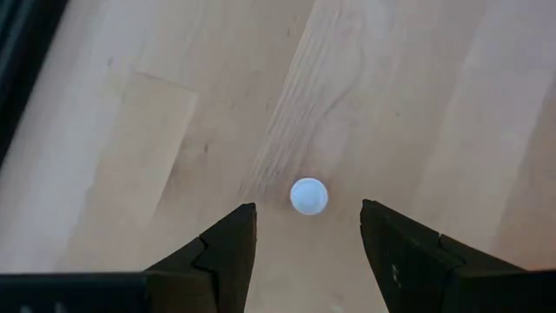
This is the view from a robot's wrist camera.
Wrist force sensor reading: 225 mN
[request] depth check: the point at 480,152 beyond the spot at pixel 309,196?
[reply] Yes
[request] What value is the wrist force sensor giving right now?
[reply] The wrist force sensor reads 225 mN.
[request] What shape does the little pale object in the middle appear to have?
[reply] Round, like a circle
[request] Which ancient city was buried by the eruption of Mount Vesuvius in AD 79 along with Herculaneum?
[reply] Pompeii was buried by that eruption along with Herculaneum.
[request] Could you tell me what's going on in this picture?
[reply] Two black gripper fingers reach in from the bottom of the view, over a light wooden surface. A small, round, whitish object sits between their tips, and a dark edge shows at the upper left.
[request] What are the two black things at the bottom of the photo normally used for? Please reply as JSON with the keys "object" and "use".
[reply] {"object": "gripper fingers", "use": "grasping and holding objects"}
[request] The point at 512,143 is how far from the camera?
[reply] 15.3 cm
